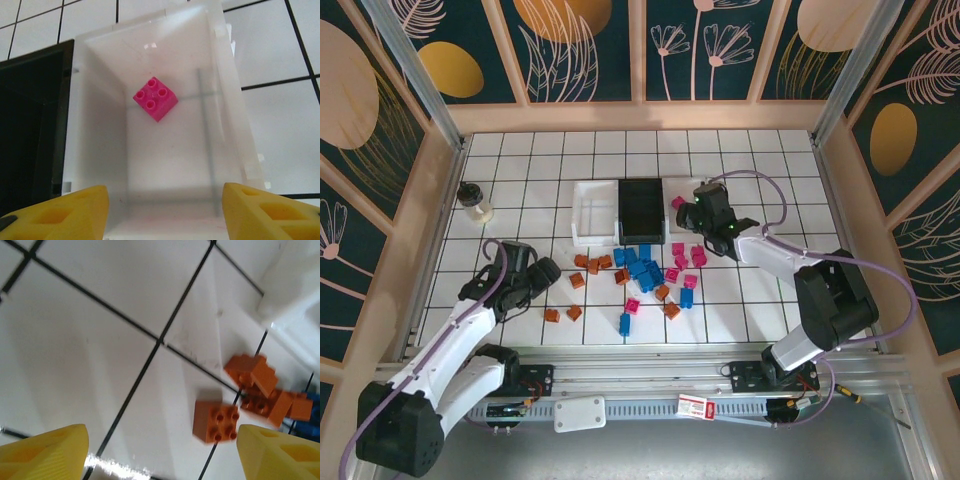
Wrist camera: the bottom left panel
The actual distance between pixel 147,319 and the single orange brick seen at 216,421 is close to 9.7 cm.
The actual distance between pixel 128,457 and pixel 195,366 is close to 9.1 cm.
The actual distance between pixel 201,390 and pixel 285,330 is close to 8.7 cm.
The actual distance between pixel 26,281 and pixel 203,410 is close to 15.4 cm.
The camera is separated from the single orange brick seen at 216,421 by 15.7 cm.
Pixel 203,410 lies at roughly 16.4 cm from the camera.
